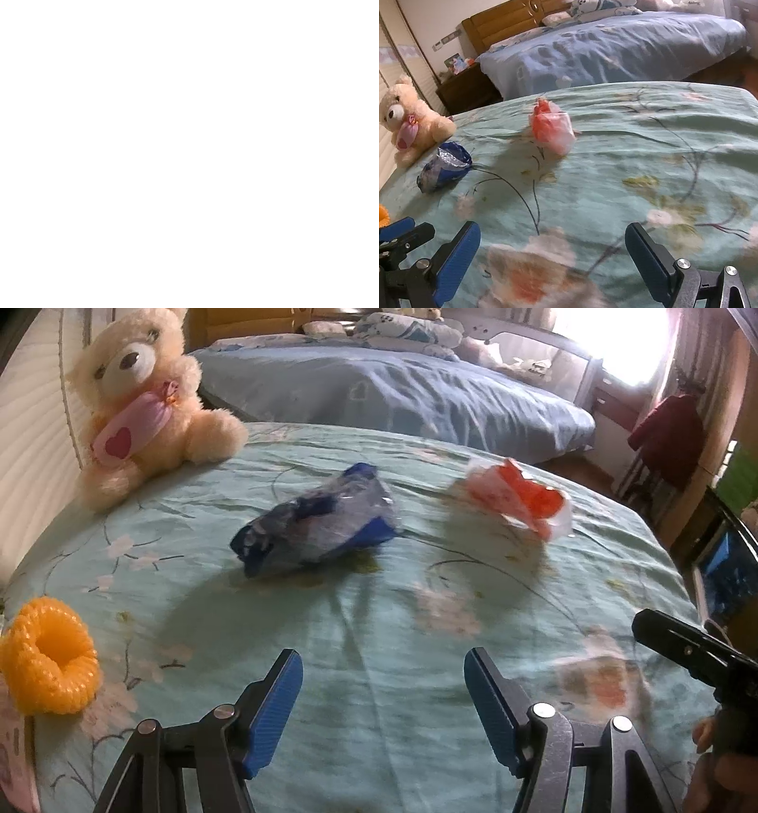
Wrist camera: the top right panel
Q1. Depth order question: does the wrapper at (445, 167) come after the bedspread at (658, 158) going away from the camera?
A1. yes

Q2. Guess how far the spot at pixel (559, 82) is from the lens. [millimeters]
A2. 395mm

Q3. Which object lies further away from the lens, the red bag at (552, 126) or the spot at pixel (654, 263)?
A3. the red bag at (552, 126)

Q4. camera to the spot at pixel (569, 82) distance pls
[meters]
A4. 0.399m

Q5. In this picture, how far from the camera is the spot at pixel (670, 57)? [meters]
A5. 0.495m

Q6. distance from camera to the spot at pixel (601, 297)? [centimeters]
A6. 9.3cm

